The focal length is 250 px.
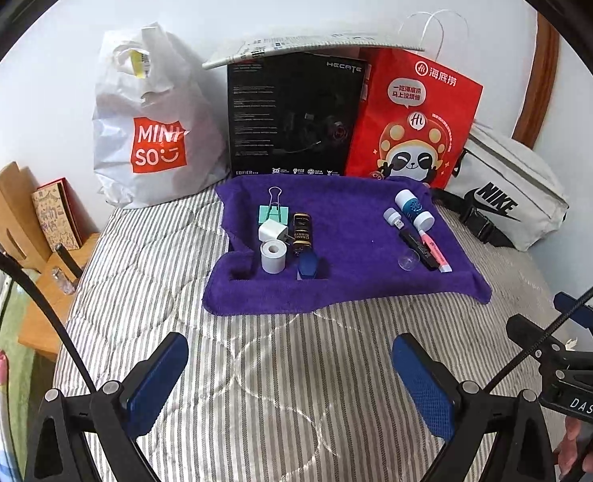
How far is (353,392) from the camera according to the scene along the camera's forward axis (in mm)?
204

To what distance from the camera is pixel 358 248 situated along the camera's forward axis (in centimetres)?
33.4

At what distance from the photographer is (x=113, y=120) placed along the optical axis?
0.252m

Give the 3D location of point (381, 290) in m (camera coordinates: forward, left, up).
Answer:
(0.270, -0.099, -0.056)

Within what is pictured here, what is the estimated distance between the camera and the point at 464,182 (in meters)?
0.425

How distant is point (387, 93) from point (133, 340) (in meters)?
0.490

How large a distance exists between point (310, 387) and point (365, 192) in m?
0.320

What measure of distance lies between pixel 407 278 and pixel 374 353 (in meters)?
0.093

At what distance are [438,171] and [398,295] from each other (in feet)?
1.001

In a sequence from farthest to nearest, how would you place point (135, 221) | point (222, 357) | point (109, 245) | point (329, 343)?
point (135, 221) > point (109, 245) > point (329, 343) > point (222, 357)

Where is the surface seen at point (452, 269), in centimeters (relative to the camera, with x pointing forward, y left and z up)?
(31.3, -23.3, -3.7)

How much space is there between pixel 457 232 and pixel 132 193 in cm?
58.2

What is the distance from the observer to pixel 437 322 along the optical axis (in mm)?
265

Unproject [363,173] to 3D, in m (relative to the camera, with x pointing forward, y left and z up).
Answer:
(0.426, -0.121, 0.124)

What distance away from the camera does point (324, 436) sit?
0.560 feet

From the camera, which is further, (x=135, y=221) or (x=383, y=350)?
(x=135, y=221)

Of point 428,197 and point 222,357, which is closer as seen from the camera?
point 222,357

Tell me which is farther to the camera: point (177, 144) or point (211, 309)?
point (177, 144)

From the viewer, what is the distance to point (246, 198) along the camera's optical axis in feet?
1.185

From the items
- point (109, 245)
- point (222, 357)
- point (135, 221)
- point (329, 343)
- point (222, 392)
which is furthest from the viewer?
point (135, 221)

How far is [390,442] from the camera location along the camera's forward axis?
0.537 feet

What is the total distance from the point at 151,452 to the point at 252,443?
0.103 metres

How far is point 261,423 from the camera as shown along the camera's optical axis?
0.176 metres
